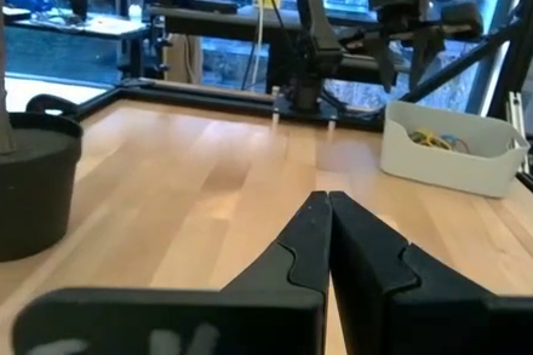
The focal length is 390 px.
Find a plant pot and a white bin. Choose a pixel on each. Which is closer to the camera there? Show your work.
Plant pot: at (3, 195), depth ≈ 29.0 cm
White bin: at (476, 172), depth ≈ 53.6 cm
Depths: 29.0 < 53.6
Answer: plant pot
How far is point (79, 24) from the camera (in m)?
1.962
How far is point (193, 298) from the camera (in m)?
0.035
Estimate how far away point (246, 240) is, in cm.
39.2
